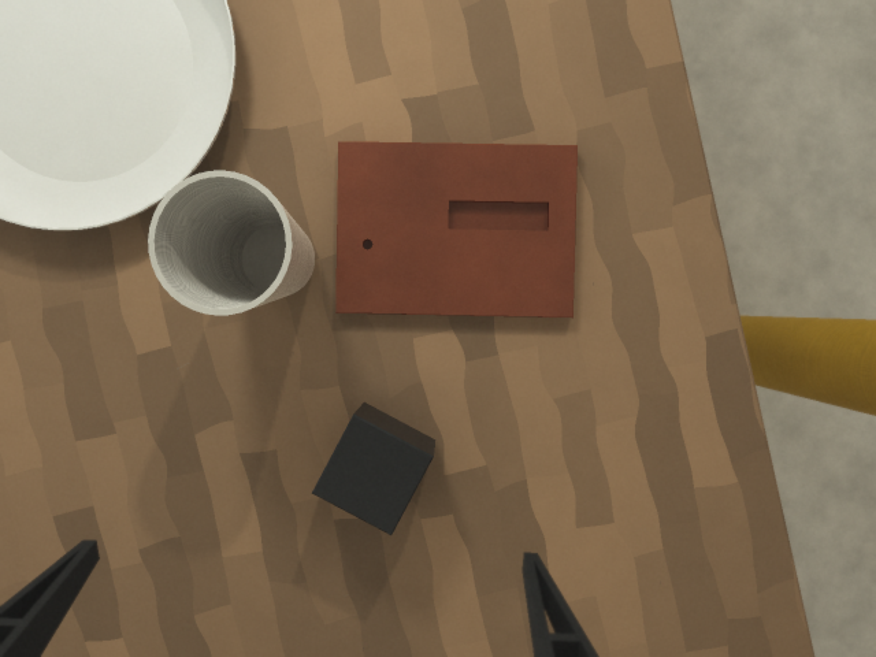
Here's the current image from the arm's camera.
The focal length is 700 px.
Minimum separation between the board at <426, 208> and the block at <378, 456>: 6 cm
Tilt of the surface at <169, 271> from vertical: 7°
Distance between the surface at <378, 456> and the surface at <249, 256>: 15 cm
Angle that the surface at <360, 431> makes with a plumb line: 90°
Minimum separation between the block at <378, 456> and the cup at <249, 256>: 8 cm
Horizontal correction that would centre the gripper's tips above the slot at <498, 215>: 13 cm
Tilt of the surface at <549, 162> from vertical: 90°
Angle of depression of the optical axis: 88°
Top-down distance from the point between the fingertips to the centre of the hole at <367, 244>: 10 cm
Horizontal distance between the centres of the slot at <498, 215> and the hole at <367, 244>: 8 cm
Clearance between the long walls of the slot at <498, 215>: 2 cm
